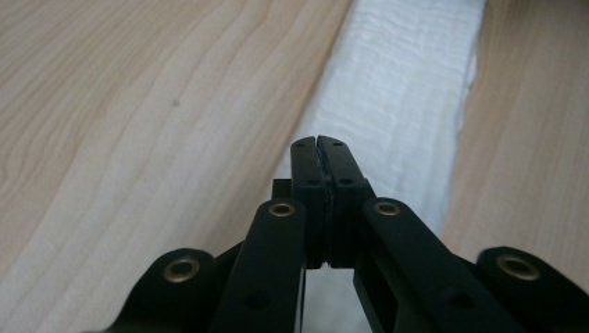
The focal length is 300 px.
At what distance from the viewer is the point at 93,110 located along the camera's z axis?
0.14m

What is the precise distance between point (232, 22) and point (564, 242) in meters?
0.20

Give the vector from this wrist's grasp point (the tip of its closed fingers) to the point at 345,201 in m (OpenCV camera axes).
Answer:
(0.004, 0.008, -0.030)

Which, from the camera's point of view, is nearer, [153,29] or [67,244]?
[67,244]

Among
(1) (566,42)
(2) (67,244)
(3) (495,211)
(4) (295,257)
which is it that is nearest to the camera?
(4) (295,257)

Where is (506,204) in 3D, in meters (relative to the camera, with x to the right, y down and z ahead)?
(0.104, 0.019, 0.147)

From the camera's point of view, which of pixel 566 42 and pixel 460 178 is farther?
pixel 566 42

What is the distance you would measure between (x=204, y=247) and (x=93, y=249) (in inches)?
1.79

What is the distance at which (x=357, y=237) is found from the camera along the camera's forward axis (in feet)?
0.27

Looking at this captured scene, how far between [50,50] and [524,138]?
253 millimetres

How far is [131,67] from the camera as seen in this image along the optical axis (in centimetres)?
15.5

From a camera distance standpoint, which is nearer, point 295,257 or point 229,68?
point 295,257

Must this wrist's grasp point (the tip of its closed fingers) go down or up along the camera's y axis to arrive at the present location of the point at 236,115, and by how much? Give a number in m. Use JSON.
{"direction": "up", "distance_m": 0.027}

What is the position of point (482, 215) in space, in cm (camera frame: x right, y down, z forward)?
(9.0, 2.4, 14.4)

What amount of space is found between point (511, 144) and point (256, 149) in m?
0.13

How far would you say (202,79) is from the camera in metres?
0.16

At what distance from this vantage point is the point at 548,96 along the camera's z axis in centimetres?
17.1

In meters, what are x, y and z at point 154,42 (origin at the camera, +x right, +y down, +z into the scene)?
(-0.075, -0.067, 0.161)

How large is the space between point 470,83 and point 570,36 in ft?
0.28

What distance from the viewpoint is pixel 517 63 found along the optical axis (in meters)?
0.18

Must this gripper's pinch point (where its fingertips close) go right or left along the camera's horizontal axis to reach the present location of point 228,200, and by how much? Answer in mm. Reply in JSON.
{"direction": "left", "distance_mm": 40}

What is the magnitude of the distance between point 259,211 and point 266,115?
0.09 m

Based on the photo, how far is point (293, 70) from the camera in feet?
0.53

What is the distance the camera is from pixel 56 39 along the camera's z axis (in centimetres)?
15.7

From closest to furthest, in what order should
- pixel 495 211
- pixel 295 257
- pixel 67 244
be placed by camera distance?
pixel 295 257 < pixel 67 244 < pixel 495 211

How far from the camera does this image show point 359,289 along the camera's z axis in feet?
0.27

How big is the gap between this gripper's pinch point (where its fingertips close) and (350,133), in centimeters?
4.8
